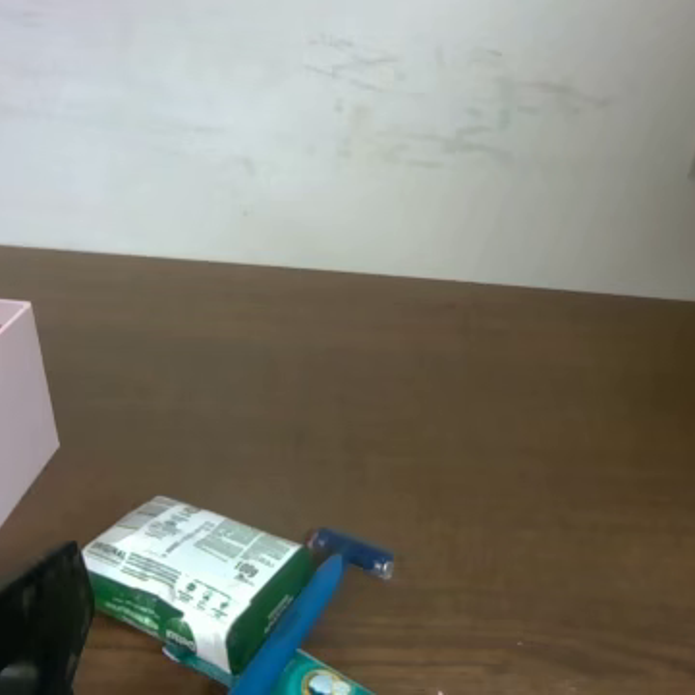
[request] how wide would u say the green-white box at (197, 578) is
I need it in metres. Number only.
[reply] 0.054
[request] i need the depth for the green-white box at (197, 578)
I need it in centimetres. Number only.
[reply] 24.8
